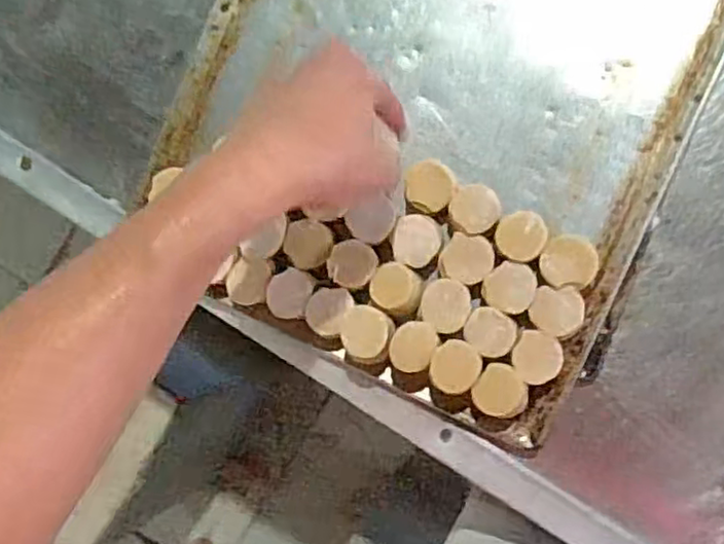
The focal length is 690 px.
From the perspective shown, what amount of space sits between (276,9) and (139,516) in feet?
3.85

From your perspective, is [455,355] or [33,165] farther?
[33,165]

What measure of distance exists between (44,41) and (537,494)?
0.49 meters

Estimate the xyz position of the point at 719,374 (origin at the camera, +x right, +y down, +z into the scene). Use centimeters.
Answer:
(23.3, 6.7, 43.0)

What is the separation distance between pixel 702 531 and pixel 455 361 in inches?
7.89

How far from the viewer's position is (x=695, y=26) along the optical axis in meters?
0.43

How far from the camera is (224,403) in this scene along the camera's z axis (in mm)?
1443

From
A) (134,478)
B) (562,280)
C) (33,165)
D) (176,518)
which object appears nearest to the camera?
(562,280)

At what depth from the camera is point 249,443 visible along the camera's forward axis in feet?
4.76

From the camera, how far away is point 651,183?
1.421 feet

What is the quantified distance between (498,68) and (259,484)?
1.18 m

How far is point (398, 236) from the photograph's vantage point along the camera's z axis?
0.46 meters

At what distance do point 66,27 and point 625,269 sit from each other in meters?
0.45

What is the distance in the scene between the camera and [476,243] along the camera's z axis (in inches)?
17.58

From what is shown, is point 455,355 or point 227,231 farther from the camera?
point 455,355

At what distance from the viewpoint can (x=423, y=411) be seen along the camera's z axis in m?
0.48

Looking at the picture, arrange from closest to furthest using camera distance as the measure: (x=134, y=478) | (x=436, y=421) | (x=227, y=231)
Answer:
(x=227, y=231)
(x=436, y=421)
(x=134, y=478)

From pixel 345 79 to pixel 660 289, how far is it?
0.812ft

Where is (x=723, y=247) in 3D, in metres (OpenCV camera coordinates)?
(0.238, -0.016, 0.434)

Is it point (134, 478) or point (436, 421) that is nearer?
point (436, 421)

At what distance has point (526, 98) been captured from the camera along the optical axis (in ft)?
1.50

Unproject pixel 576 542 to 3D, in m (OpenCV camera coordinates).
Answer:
(0.146, 0.184, 0.456)

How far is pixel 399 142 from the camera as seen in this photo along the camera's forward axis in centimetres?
47.7
